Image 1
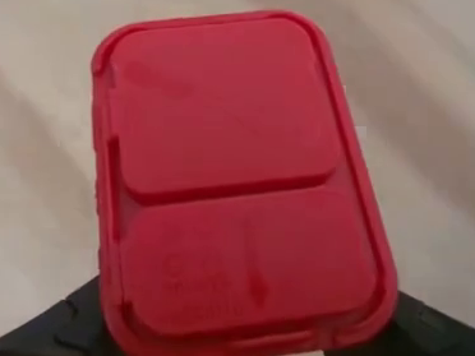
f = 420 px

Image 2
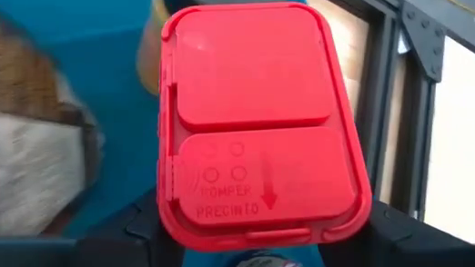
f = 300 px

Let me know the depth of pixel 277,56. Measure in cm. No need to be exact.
8 cm
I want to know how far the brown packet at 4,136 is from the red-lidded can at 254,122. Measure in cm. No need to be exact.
16 cm
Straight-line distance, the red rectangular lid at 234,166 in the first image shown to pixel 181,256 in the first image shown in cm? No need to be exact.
2 cm
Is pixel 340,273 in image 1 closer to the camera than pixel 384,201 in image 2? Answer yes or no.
Yes
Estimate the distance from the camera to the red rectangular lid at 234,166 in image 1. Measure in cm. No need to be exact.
7 cm
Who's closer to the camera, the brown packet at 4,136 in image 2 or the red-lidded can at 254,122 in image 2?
The red-lidded can
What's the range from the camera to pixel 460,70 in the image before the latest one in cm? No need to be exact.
19 cm
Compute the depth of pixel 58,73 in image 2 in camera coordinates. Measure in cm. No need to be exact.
17 cm
